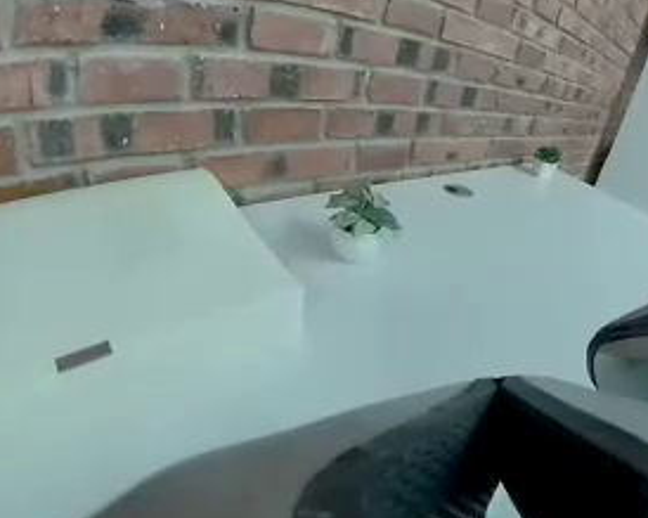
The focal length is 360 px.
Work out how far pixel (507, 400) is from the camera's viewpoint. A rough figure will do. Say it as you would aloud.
ten centimetres
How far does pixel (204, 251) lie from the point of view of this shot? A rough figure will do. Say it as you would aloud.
thirty-three centimetres
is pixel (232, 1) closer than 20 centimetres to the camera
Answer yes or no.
no
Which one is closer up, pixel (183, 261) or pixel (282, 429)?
pixel (282, 429)
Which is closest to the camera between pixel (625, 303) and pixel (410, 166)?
pixel (625, 303)
